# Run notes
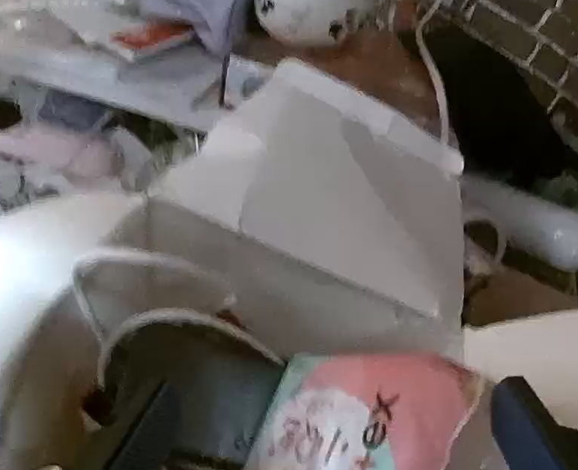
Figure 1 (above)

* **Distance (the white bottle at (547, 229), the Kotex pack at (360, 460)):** 34.0 cm
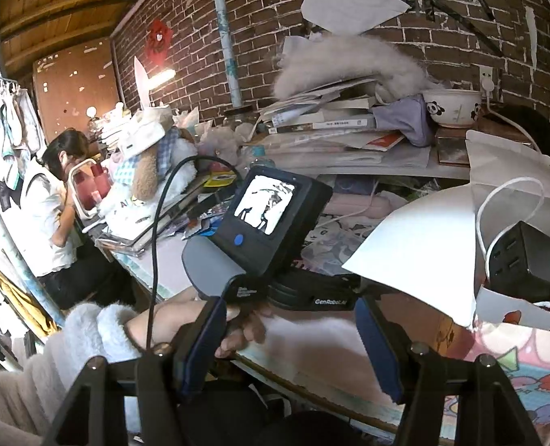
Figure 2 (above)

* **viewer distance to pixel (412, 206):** 17.4 cm
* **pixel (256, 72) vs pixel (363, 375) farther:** pixel (256, 72)
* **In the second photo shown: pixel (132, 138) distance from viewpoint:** 37.4 cm
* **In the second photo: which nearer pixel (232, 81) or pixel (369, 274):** pixel (369, 274)
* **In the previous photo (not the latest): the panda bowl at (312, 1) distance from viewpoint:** 31.5 cm
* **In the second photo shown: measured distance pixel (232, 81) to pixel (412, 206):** 82.1 cm
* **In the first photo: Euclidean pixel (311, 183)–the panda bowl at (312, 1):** 18.4 cm
